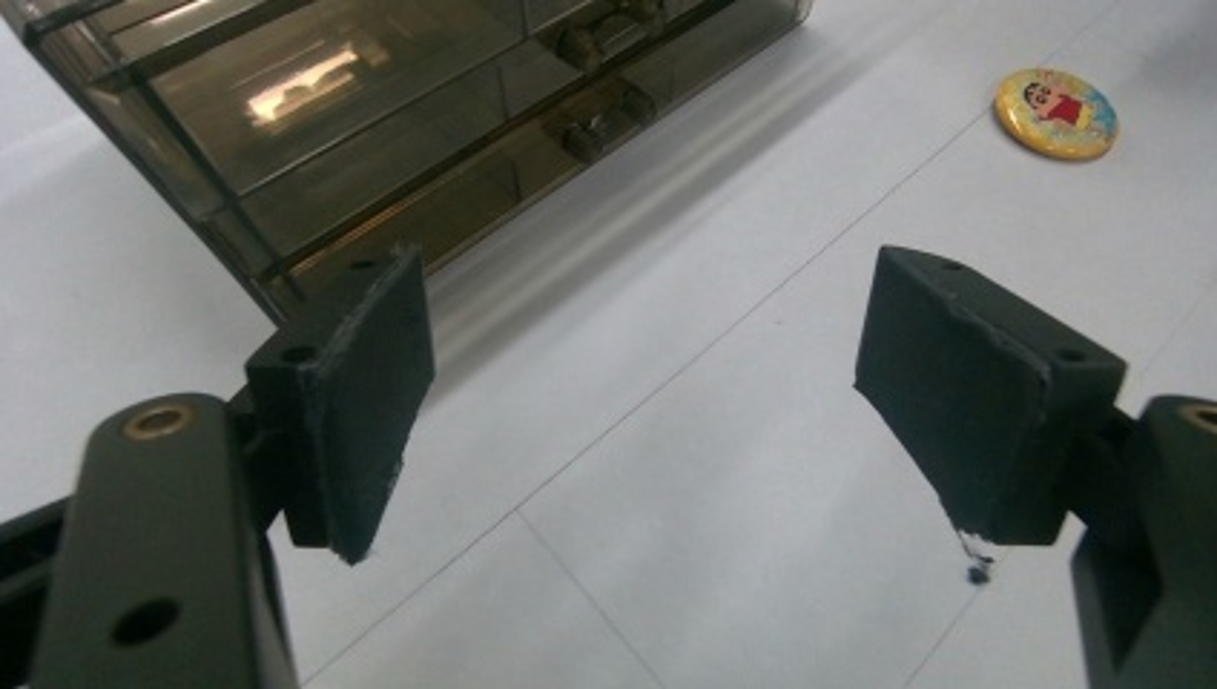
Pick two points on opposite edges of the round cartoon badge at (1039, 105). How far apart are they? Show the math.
Physical size ~ 4.2 cm
Edges: (1000, 86), (1111, 141)
Size in pixels = sqrt((1111 - 1000)**2 + (141 - 86)**2) = 124 px
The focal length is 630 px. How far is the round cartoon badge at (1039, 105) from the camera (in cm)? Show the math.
Depth = focal length * physical size / size in pixels = 630 * 4.2 / 124 = 21.3 cm
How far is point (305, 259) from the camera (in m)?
0.155
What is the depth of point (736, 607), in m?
0.150
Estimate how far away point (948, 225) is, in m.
0.208
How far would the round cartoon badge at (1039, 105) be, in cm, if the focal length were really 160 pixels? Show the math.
Depth = focal length * physical size / size in pixels = 160 * 4.2 / 124 = 5.4 cm
